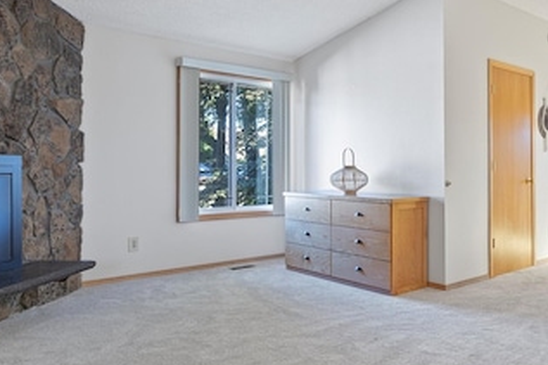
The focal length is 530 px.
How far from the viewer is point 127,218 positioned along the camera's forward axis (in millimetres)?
4976

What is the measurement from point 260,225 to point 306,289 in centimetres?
154

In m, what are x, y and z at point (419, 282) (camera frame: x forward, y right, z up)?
(4.18, 1.17, -0.81)

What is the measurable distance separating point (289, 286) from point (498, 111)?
239 cm

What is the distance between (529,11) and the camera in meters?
4.74

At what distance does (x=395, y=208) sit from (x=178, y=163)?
219cm

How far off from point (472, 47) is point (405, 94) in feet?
2.29

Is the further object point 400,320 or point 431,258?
point 431,258

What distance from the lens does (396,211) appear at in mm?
3971

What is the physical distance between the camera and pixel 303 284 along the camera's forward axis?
14.7 feet

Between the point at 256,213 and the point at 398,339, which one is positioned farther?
the point at 256,213

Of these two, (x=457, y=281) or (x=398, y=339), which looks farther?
(x=457, y=281)

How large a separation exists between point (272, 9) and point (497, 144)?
2288mm

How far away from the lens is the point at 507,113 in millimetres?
4599

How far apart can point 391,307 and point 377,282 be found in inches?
17.4

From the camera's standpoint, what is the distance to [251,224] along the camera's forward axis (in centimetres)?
568

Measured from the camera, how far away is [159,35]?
5055 millimetres

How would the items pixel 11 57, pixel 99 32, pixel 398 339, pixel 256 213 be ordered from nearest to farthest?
pixel 398 339, pixel 11 57, pixel 99 32, pixel 256 213

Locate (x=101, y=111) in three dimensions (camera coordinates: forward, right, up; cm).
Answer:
(483, -139, 60)

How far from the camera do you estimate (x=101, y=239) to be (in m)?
4.85

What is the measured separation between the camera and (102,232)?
4.87 m

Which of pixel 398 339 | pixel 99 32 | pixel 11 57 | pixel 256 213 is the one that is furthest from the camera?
pixel 256 213

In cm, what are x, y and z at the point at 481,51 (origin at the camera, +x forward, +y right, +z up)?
(434, 179, 114)
